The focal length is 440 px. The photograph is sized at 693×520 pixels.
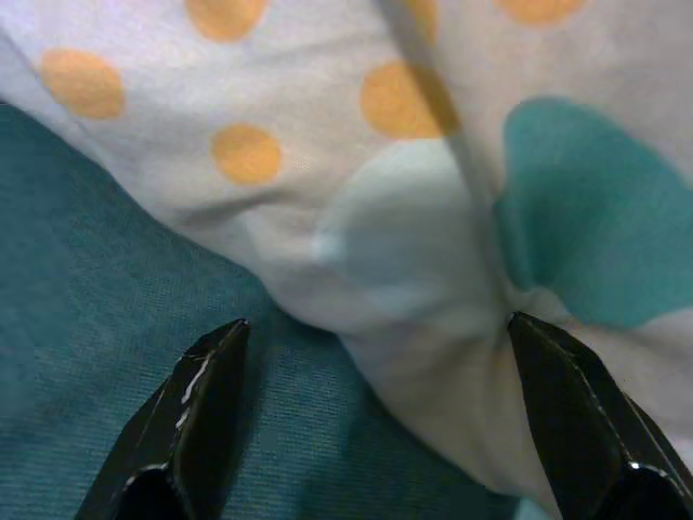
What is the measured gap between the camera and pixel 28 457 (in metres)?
0.09

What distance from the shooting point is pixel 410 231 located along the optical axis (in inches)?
3.71

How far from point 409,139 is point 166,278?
0.258 ft

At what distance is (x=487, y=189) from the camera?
8.7cm

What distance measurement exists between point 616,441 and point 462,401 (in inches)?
1.76

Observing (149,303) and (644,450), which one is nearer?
(644,450)

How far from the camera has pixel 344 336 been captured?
117 millimetres

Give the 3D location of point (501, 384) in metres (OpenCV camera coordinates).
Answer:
(0.038, 0.032, 0.109)

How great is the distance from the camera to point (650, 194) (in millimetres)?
85

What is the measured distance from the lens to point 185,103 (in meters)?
0.08

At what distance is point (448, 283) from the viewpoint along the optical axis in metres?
0.10

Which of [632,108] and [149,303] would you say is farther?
[149,303]

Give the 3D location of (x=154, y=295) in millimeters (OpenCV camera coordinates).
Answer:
(-54, 10, 121)

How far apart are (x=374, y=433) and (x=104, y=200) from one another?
0.315 ft

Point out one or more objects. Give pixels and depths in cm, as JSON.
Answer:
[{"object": "dotted pillow fabric", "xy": [433, 161], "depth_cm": 9.0}]

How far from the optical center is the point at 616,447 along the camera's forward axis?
7.1 centimetres
